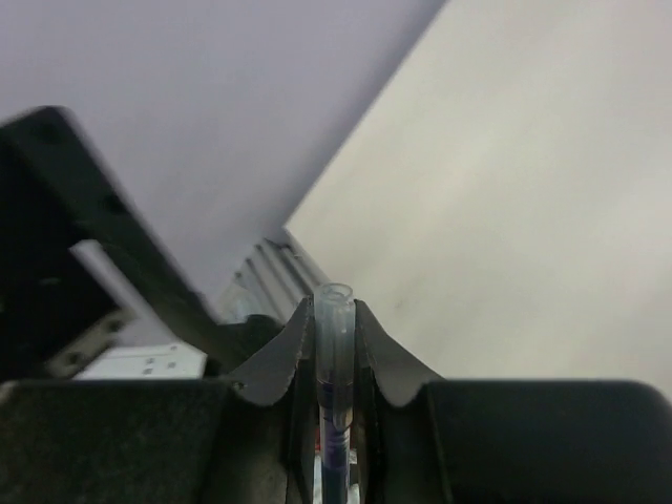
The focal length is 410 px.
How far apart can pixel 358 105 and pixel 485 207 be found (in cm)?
32.5

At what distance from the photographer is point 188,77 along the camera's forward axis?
20.48 inches

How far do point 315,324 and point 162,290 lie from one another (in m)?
0.077

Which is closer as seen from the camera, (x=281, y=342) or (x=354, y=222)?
(x=281, y=342)

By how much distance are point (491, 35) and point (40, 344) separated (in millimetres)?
552

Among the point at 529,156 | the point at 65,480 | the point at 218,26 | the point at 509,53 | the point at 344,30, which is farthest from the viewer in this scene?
the point at 344,30

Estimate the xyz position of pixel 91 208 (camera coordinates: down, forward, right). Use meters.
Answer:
(-0.018, 0.154, -0.094)

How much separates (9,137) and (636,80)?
1.454 feet

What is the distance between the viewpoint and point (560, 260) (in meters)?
0.336

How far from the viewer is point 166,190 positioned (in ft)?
1.890

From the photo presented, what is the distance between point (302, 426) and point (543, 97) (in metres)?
0.441

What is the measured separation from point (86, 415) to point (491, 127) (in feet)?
1.557

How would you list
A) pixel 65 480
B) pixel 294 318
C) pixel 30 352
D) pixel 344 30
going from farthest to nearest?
pixel 344 30 > pixel 30 352 > pixel 294 318 > pixel 65 480

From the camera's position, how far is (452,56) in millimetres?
539

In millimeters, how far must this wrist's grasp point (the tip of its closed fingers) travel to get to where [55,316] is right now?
125

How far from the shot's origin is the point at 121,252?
0.514 feet

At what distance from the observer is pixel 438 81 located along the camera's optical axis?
0.537 metres

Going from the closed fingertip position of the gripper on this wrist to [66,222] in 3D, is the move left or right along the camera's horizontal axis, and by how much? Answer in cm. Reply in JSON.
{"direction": "left", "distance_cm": 11.1}

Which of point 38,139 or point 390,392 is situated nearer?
point 390,392

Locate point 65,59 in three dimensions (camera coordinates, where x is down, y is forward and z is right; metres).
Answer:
(-0.221, 0.456, -0.308)

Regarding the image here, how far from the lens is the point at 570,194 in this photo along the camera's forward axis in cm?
35.2

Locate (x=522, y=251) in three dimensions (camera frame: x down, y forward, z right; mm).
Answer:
(-4, 362, 161)

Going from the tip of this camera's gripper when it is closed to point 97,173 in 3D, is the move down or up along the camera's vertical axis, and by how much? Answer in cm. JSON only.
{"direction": "up", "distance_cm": 5.2}

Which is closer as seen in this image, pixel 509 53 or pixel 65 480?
pixel 65 480

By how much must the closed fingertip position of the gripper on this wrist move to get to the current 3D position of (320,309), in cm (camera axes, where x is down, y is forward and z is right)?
(-0.3, -2.4, -0.4)

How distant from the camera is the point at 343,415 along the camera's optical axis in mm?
133

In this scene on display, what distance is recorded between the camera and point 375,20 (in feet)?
1.947
